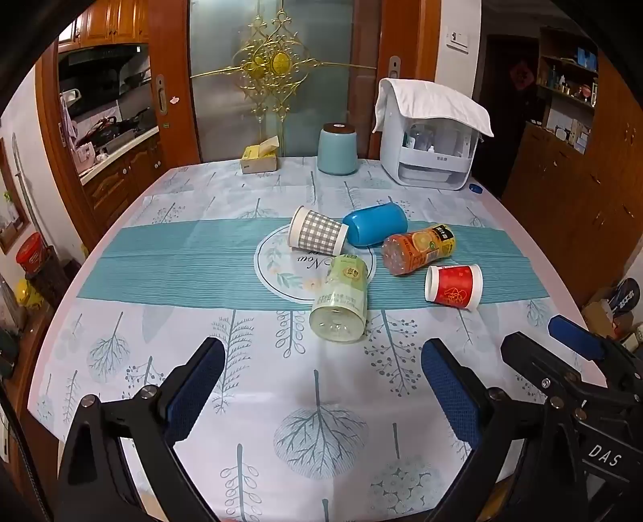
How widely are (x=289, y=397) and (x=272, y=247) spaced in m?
0.258

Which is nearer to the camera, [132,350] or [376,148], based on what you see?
[132,350]

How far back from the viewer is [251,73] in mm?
560

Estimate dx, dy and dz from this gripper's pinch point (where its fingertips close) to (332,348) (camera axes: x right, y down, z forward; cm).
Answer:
(1.6, 5.9, 16.6)

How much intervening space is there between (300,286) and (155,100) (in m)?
0.850

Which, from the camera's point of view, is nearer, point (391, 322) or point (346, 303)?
point (346, 303)

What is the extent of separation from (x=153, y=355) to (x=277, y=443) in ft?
0.661

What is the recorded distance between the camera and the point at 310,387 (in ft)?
0.851

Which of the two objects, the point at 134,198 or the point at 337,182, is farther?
the point at 134,198

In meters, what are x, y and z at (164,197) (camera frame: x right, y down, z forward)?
(-0.428, -0.209, 0.565)

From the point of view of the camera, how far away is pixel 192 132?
0.662 m

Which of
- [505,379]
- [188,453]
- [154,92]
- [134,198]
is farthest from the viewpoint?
[134,198]

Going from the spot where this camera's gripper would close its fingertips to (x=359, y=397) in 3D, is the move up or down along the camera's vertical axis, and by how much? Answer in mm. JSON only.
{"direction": "down", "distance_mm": 106}

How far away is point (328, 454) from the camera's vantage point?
20.4cm

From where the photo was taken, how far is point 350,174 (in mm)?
654

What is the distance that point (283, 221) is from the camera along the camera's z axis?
481 millimetres

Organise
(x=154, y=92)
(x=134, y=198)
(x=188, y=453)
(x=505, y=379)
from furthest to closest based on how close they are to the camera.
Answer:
(x=134, y=198), (x=154, y=92), (x=505, y=379), (x=188, y=453)

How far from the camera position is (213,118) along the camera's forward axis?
65.5 centimetres

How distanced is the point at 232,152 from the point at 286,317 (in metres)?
0.692

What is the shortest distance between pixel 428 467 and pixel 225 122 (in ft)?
3.174

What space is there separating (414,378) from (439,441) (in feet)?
0.292

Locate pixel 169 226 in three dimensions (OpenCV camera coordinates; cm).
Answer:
(-33.2, -10.3, 46.9)

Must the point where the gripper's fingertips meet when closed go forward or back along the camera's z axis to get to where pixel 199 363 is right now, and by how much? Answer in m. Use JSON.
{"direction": "back", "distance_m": 0.048}

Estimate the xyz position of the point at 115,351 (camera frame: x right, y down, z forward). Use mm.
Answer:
(-301, 116, 259)

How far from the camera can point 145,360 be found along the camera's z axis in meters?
0.260

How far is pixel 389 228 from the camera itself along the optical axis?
40.8 centimetres

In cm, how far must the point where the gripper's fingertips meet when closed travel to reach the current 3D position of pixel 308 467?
17.5
